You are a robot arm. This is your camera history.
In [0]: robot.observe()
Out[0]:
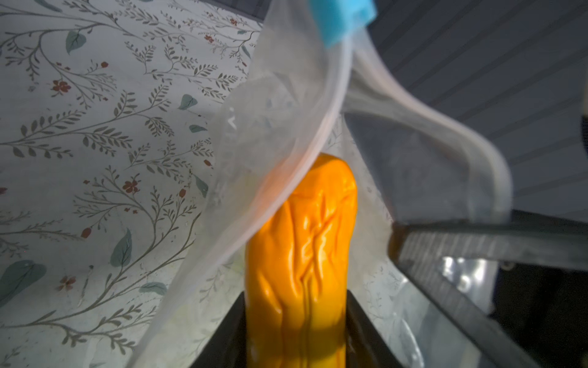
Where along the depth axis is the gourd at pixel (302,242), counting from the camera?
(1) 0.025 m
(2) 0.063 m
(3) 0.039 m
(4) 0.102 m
(2)

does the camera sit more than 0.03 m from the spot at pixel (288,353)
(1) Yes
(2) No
(1)

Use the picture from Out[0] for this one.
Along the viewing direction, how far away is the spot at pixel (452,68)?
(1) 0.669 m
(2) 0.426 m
(2)

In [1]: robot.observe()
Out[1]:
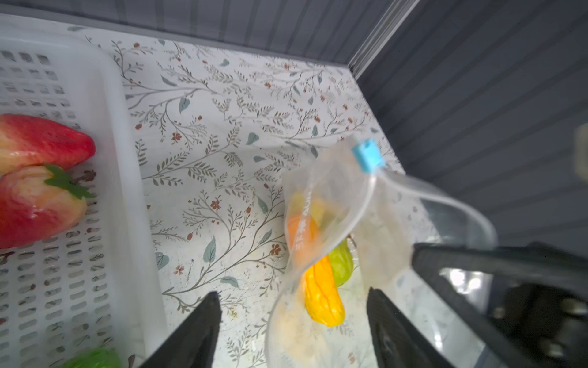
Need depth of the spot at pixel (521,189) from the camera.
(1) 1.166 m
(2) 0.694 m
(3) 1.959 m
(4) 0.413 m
(4)

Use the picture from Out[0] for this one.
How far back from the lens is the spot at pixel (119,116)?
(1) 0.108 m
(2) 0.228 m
(2)

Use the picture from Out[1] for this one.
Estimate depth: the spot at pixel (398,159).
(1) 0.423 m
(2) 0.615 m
(2)

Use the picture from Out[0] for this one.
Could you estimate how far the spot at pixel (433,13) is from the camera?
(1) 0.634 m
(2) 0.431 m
(2)

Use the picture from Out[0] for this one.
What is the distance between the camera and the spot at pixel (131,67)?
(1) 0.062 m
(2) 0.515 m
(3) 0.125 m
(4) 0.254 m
(4)

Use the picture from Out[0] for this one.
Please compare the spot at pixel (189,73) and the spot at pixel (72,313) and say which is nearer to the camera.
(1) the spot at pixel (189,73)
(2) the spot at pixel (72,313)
(2)

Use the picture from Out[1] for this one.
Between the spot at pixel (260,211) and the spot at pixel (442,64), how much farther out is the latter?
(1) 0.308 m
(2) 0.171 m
(2)

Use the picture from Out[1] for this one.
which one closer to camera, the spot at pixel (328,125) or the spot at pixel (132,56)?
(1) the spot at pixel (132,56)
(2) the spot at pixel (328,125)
(1)

